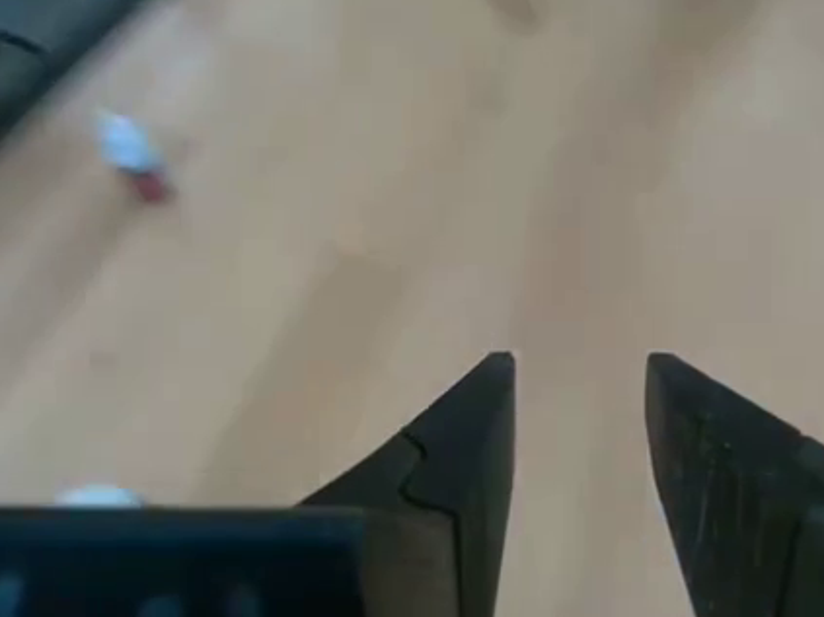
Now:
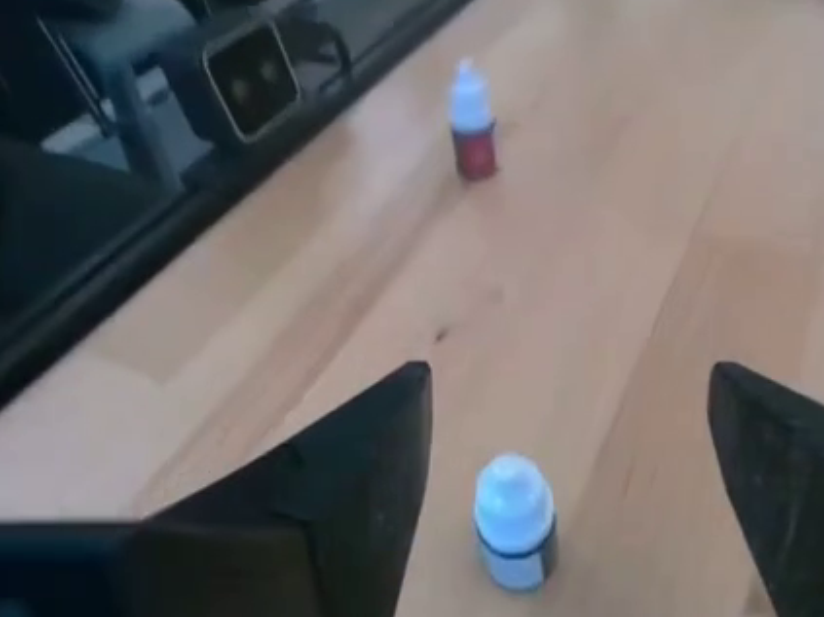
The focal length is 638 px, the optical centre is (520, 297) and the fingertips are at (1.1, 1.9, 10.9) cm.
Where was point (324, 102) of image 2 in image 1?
out of view
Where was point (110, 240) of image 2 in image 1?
out of view
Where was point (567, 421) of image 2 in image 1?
[178, 446]
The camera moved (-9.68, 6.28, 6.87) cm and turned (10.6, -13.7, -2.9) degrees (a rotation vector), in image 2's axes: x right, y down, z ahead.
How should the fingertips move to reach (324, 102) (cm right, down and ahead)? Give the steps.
Same point in image 1: out of view, so can't triangulate
Estimated depth ≈ 31.5 cm
Right of the camera = (x − centre x) × depth ÷ focal length = (324 − 520) × 31.5 ÷ 638 = -9.7 cm
Down from the camera = (y − centre y) × depth ÷ focal length = (102 − 297) × 31.5 ÷ 638 = -9.6 cm
From the fingertips = (right, down, depth) − fingertips = (-9.7, -9.6, 31.5) − (1.1, 1.9, 10.9) = (-10.8, -11.5, 20.6) cm
If I closed now, would that point be between the fingertips? no
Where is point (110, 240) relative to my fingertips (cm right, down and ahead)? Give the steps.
Same point in image 1: out of view, so can't triangulate
Estimated depth ≈ 24.2 cm
Right of the camera ≈ -15.7 cm
Down from the camera ≈ -2.2 cm
From the fingertips = (right, down, depth) − fingertips = (-15.7, -2.2, 24.2) − (1.1, 1.9, 10.9) = (-16.8, -4.1, 13.3) cm
If I closed now, would that point be between the fingertips? no
